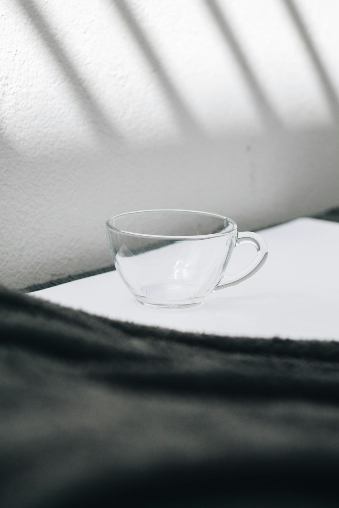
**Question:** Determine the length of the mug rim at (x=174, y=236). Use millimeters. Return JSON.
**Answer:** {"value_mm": 95}

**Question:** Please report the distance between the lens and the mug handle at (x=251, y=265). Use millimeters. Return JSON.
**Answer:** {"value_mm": 592}

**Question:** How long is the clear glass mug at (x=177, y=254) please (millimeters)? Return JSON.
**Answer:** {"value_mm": 112}

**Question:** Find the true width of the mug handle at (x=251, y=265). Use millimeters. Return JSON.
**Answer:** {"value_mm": 25}

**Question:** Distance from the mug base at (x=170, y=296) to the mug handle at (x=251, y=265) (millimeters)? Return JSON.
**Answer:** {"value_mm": 70}

